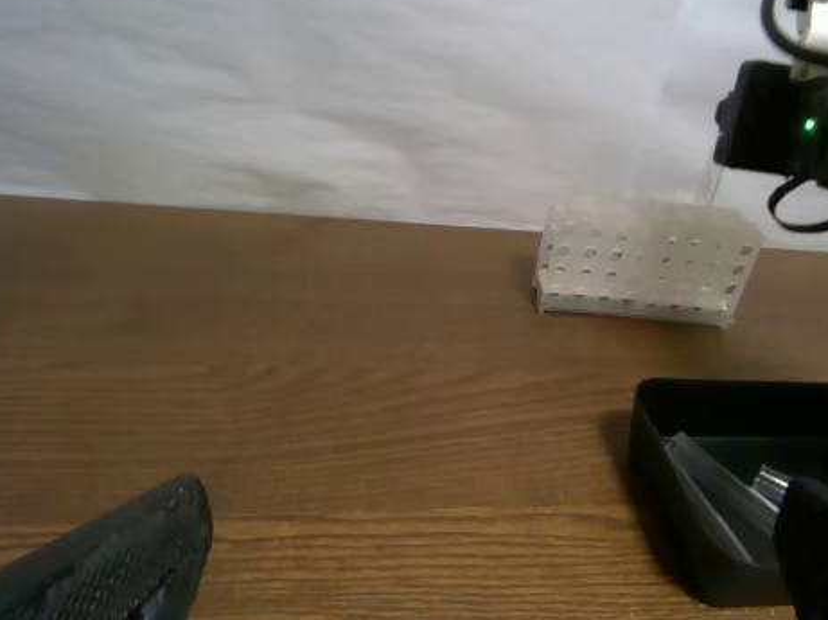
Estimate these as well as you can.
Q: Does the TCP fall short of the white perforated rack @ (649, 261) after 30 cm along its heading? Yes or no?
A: Yes
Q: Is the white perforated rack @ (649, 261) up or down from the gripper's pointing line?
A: You'd move down.
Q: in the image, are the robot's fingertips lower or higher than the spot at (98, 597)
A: In the image, the robot's fingertips appear higher than the spot at (98, 597).
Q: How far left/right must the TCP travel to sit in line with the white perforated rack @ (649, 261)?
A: Should be 4.3 in to the right.
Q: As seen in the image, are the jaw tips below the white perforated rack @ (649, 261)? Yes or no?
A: Yes.
